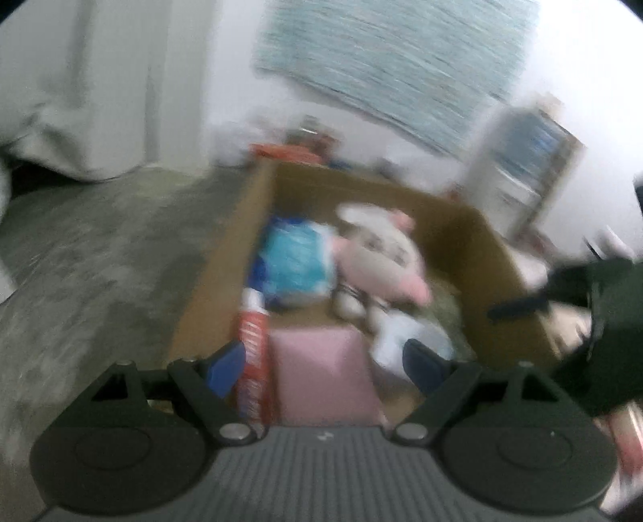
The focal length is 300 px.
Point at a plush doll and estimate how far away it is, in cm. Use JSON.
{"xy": [380, 269], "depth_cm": 32.5}
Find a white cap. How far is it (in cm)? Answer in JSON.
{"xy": [251, 298], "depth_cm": 27.9}
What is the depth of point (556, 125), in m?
1.18
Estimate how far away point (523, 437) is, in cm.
4.8
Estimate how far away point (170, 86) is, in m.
0.97
